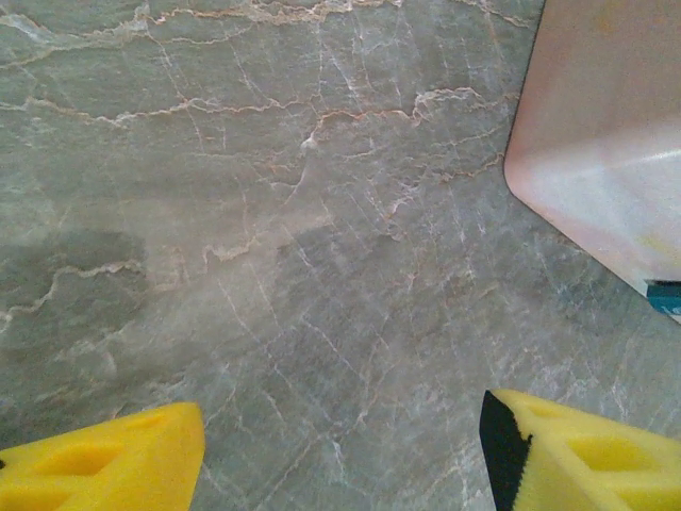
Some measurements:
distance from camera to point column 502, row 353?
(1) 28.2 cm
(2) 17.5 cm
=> (2) 17.5 cm
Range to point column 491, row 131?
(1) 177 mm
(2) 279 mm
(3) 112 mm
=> (1) 177 mm
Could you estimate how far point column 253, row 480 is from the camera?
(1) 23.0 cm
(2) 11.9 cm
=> (2) 11.9 cm
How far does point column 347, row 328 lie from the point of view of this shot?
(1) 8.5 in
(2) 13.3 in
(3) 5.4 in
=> (3) 5.4 in
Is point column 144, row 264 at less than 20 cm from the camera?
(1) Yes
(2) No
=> (1) Yes
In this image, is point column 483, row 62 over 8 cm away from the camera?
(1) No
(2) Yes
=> (2) Yes
